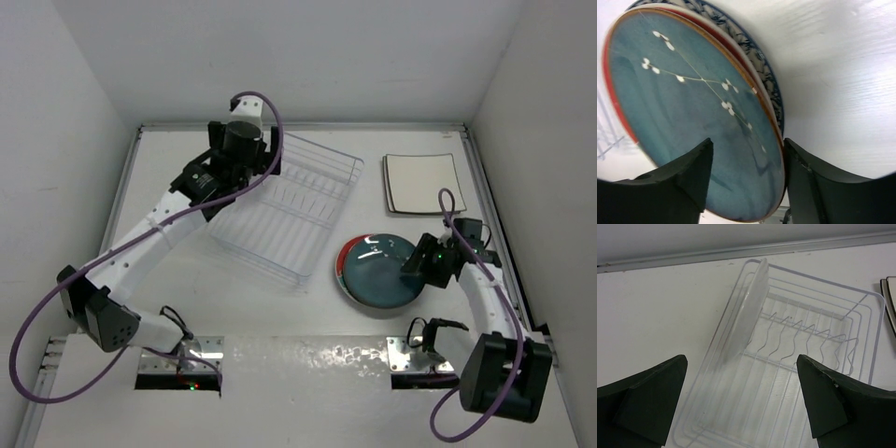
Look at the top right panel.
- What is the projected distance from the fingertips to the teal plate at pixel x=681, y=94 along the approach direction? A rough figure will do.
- Approximately 0.04 metres
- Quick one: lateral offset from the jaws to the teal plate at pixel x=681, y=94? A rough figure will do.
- 0.06 metres to the left
